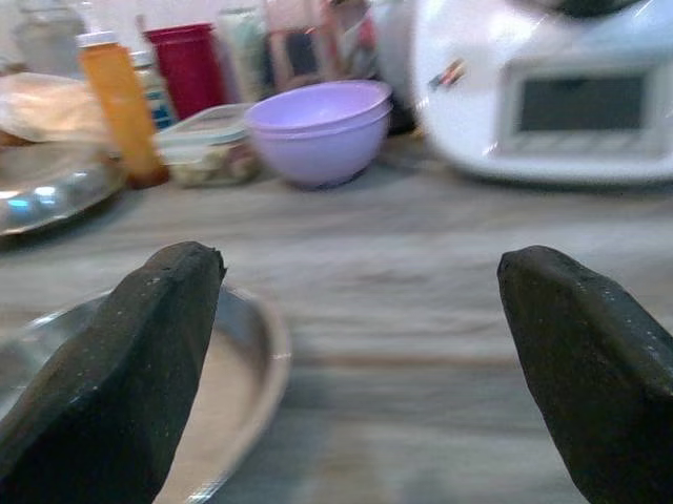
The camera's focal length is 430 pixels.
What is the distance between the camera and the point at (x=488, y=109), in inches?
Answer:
14.0
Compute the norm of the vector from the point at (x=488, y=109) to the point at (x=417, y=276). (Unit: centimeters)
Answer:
17.6
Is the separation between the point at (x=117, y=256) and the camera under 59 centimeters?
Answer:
Yes.
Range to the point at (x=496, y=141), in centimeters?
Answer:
34.8
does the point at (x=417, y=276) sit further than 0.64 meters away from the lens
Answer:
No.
